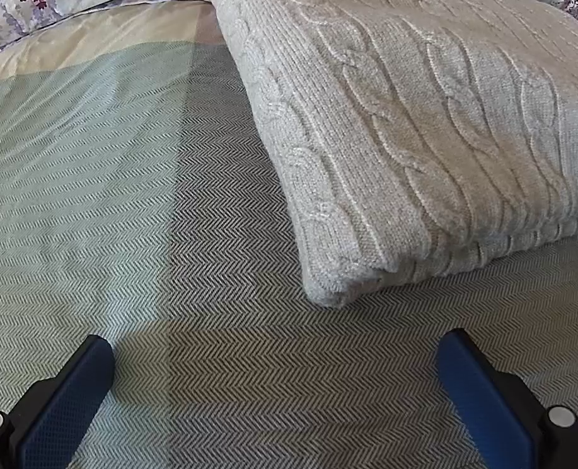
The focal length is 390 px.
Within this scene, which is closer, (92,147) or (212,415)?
(212,415)

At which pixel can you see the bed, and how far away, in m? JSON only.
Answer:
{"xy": [176, 321], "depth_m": 0.119}

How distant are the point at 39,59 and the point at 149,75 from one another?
0.305 ft

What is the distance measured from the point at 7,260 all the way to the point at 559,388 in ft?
0.691

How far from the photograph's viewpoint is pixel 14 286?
0.377 ft

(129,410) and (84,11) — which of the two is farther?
(84,11)

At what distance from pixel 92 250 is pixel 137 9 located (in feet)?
0.630

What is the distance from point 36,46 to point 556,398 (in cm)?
34.1

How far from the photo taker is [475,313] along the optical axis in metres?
0.122

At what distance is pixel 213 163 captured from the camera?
15.2 centimetres

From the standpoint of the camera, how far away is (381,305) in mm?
123

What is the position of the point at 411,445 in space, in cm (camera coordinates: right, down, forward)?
(3.7, 6.2, 9.8)

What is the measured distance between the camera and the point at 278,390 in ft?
0.356

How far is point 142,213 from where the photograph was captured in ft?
0.445

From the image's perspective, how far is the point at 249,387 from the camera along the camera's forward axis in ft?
0.353

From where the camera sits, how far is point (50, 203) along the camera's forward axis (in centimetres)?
13.5

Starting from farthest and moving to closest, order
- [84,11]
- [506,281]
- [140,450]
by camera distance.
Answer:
[84,11] > [506,281] > [140,450]

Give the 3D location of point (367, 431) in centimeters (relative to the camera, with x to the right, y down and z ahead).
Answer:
(2.4, 5.8, 10.1)
